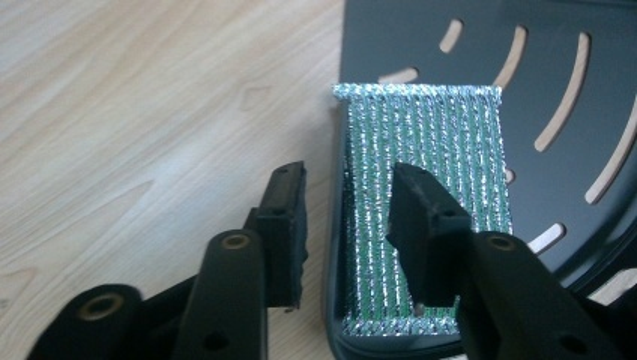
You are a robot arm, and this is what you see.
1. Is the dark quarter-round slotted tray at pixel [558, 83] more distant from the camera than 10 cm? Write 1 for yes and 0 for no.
1
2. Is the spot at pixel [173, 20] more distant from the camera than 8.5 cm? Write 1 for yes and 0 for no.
1
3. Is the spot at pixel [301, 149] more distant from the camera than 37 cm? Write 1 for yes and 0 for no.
0
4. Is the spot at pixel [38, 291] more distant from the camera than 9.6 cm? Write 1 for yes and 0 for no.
1
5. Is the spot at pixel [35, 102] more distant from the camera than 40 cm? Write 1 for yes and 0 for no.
0
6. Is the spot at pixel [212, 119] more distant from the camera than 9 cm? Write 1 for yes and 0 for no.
1
